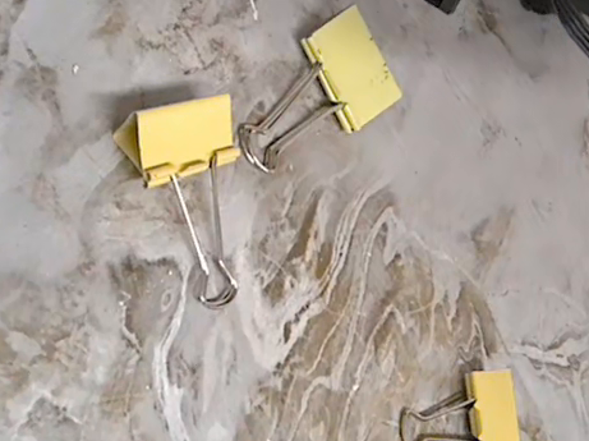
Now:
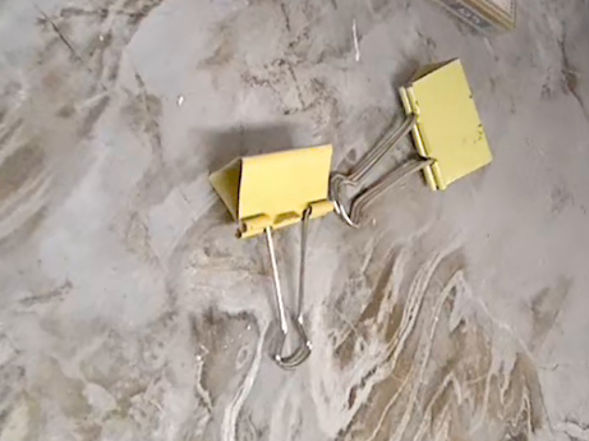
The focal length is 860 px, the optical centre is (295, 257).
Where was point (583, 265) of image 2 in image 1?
[525, 194]
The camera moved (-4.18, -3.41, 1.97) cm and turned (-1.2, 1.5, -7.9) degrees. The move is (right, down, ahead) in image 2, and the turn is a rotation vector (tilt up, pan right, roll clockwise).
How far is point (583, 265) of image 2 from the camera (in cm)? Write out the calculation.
Match in image 1: (525, 194)
Lens distortion: small
Corrected for the turn = (525, 194) rotated by (1.2, -1.5, 7.9) degrees = (509, 207)
Shift in x = 509 - 583 = -74 px
Pixels from centre = 509 - 295 = 214 px
Depth = (focal length × move right - pixels from centre × move ahead) / shift = (860 × (-4.18) - 214 × 1.97) / (-74) = (-3594.8 - 421.58) / (-74) = -4016.38 / (-74) = 54.3 cm
